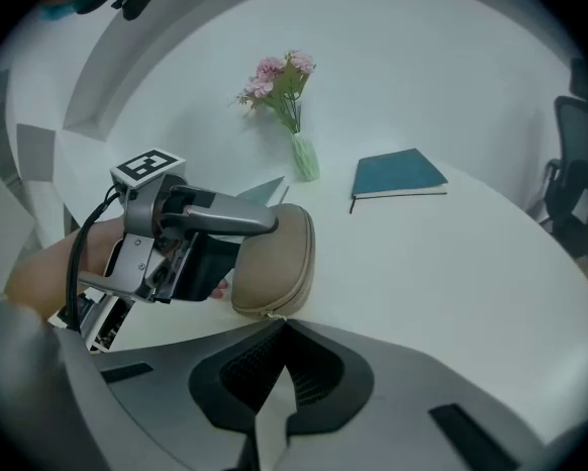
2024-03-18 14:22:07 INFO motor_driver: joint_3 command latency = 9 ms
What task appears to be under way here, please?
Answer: Someone seems to be handling a zipped pouch on a table, with gripper devices in use.
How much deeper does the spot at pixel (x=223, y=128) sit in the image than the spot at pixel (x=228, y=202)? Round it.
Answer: About 23 centimetres further away.
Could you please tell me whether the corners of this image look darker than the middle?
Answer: Yes, the corners are noticeably darker than the middle.
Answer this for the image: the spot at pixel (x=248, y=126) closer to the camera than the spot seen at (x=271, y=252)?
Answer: no
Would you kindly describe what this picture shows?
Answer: A wide-angle view shows a white table with a beige pouch, a teal book and a vase of pink flowers, along with a hand-held gripper device at the left and gripper jaws in the foreground.
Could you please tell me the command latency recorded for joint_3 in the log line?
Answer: 9 ms
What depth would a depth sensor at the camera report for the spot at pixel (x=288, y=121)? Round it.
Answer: Estimated at 30 centimetres.
